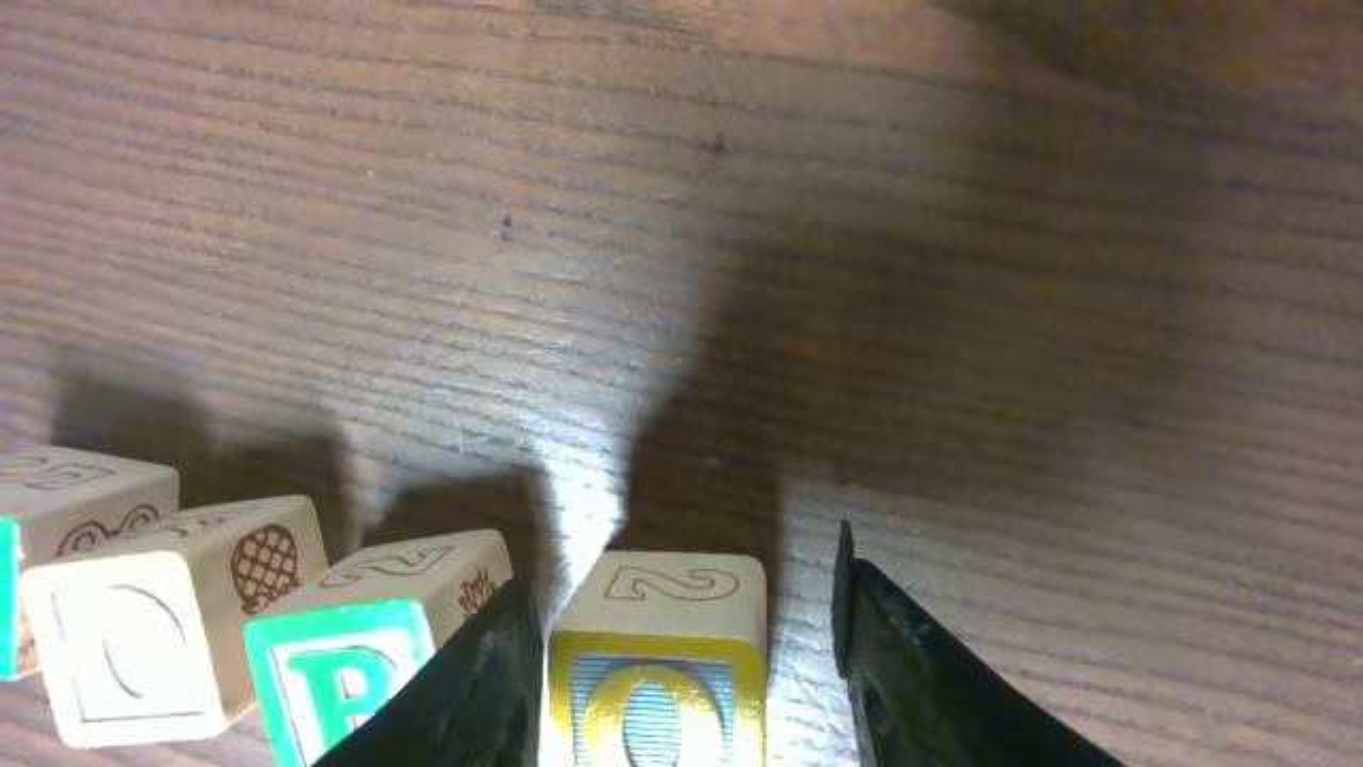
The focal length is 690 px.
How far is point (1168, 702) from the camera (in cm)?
11.3
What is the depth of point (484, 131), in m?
0.118
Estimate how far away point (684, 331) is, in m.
0.117
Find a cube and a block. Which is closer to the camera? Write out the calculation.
Cube: at (661, 631), depth ≈ 9.2 cm
Block: at (81, 497), depth ≈ 11.6 cm
Comparison: 9.2 < 11.6
Closer: cube
